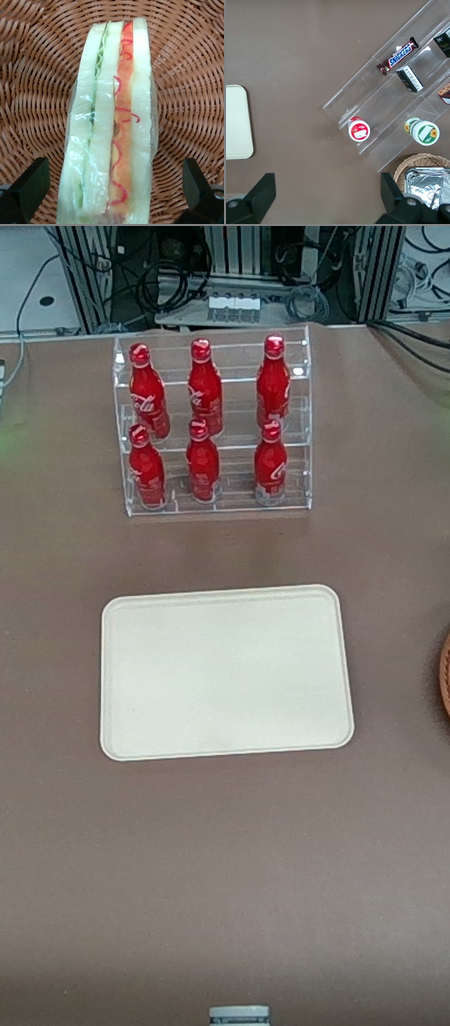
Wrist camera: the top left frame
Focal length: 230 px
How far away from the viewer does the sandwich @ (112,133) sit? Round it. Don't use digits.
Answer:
five inches
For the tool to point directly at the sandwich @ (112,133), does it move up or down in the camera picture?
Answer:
up
